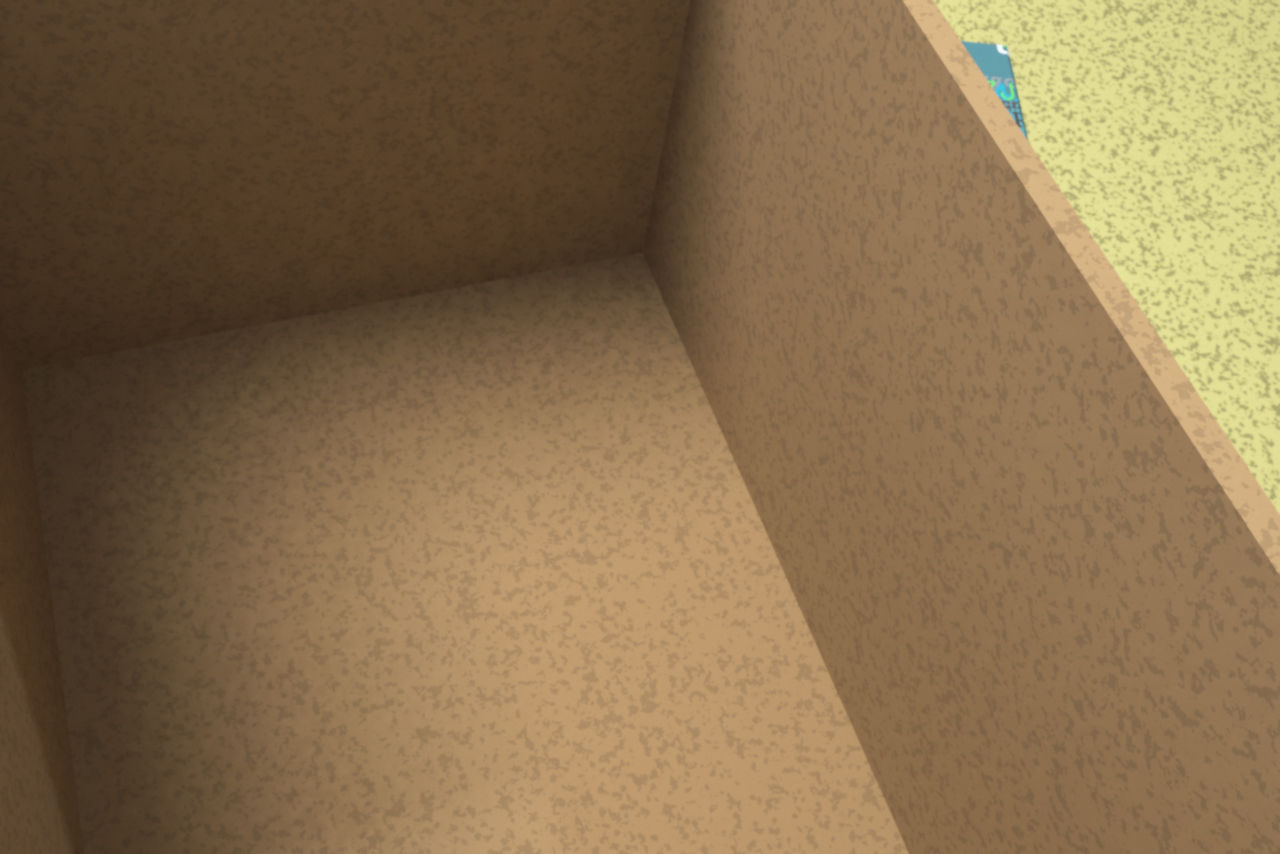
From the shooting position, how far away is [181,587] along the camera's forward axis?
34.0 cm

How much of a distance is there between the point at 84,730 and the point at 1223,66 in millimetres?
1578

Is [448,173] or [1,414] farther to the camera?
[448,173]

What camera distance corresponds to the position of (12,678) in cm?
26.9

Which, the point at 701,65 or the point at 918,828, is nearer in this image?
the point at 918,828

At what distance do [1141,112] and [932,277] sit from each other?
1.383 m

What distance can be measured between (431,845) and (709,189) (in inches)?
7.24

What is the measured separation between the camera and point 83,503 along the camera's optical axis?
34.9 centimetres

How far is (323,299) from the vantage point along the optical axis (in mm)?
388

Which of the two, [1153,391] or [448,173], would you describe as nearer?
[1153,391]

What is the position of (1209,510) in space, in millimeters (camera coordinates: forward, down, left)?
(194, 12, -85)

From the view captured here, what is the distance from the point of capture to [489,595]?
34.9 centimetres

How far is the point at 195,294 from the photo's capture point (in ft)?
1.207

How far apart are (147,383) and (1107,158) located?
1.290 meters

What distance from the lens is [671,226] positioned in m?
0.390

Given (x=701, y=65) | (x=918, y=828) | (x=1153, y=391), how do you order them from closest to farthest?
1. (x=1153, y=391)
2. (x=918, y=828)
3. (x=701, y=65)

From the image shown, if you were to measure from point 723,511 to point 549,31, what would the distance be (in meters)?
0.140

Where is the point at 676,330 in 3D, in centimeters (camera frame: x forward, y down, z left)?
(40.6, -3.0, -1.1)

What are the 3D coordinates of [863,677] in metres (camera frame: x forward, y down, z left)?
(0.328, 0.063, -0.056)

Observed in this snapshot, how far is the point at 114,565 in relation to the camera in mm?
341

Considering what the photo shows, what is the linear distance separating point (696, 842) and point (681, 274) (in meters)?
0.164

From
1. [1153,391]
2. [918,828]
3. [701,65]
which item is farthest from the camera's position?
[701,65]

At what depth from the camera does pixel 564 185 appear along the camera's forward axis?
0.382m
